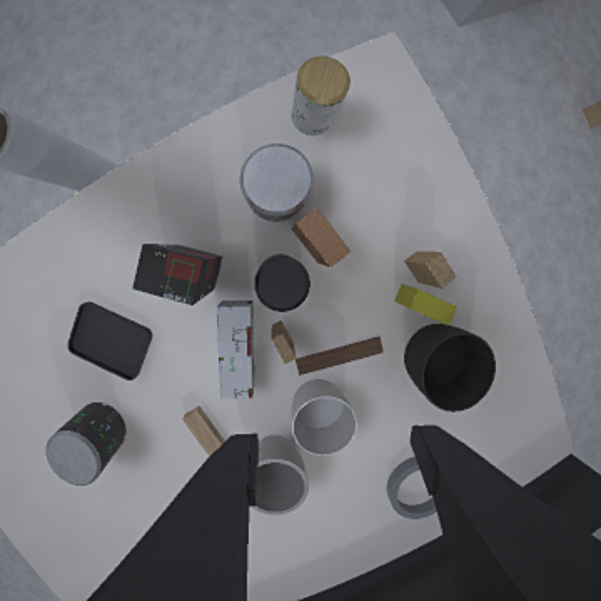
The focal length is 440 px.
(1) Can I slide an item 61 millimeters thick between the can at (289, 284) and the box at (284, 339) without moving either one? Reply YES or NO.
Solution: NO
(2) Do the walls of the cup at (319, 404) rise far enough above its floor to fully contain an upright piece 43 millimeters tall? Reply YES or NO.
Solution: YES
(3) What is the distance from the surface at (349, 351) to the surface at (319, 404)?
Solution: 79 millimeters
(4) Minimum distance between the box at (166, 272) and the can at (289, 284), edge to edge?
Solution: 48 millimeters
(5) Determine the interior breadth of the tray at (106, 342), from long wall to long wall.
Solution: 68 millimeters
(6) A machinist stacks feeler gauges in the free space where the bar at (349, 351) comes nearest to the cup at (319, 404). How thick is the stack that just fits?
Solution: 11 millimeters
